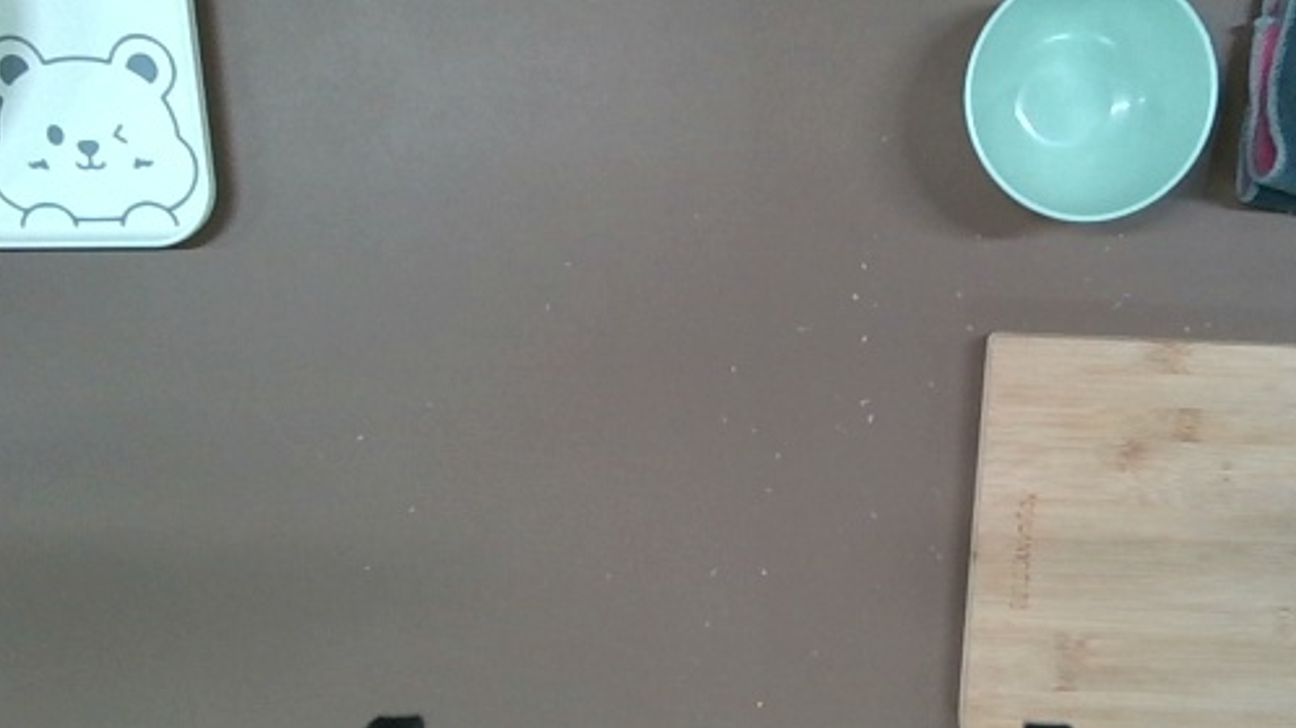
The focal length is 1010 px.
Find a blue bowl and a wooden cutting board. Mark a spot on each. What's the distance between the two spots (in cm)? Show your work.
Blue bowl: pixel (1091, 71), depth ≈ 51.2 cm
Wooden cutting board: pixel (1185, 500), depth ≈ 55.6 cm
Gap in the image plane ≈ 23.3 cm
Depth gap = 55.6 - 51.2 = 4.4 cm
Total distance = √(gap in the image plane² + depth gap²) = √(23.3² + 4.4²) = 23.7 cm
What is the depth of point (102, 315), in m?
0.57
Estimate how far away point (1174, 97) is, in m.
0.49
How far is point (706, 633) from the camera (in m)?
0.59
